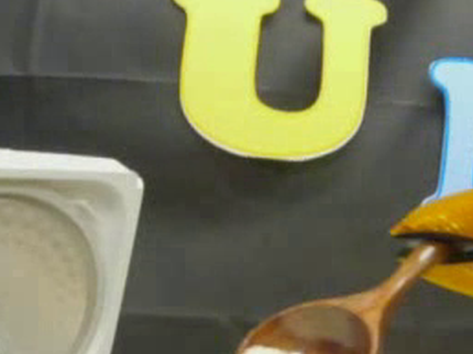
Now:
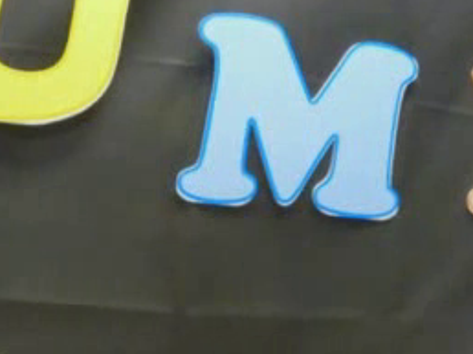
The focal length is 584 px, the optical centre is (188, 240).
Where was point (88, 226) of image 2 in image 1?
[351, 250]
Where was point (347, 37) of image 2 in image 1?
out of view
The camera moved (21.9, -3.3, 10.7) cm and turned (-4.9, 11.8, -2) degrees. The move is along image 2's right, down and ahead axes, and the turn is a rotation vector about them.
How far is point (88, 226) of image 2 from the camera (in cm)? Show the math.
Same point in image 1: (351, 250)
Lens distortion: too large to triangulate
Depth: about 85.3 cm
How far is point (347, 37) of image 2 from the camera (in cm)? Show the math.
Same point in image 1: out of view, so can't triangulate
Depth: about 86.2 cm
